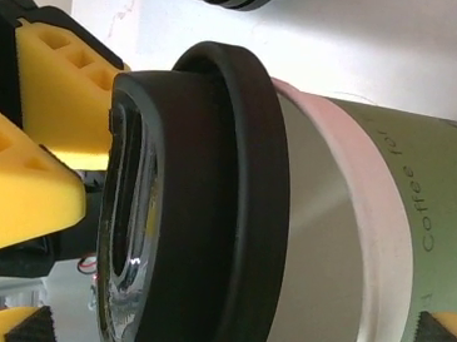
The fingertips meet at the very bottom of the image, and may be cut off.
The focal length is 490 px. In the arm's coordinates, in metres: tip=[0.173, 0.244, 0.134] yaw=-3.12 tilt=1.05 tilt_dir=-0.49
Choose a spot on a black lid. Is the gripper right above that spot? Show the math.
Black lid: at (195, 203)
Going straight down, the gripper lands at: (235, 332)
Gap right in the picture ≈ -0.002 m
Gap up in the picture ≈ 0.025 m
Picture right, in the arm's axes = (cos(yaw), sin(yaw)) = (cos(-3.12), sin(-3.12)) = (-1.000, -0.022)
Picture up, in the arm's axes = (-sin(yaw), cos(yaw)) = (0.022, -1.000)
Move = gap right * picture right + gap up * picture up = -0.002 * (-1.000, -0.022) + 0.025 * (0.022, -1.000) = (0.003, -0.025) m
Target = tip + move = (0.173, 0.244) + (0.003, -0.025) = (0.176, 0.219) m
Length of the move = sqrt(0.003^2 + (-0.025)^2) = 0.025 m
Lined up (within 0.02 m)? 0.025 >= 0.02, so no
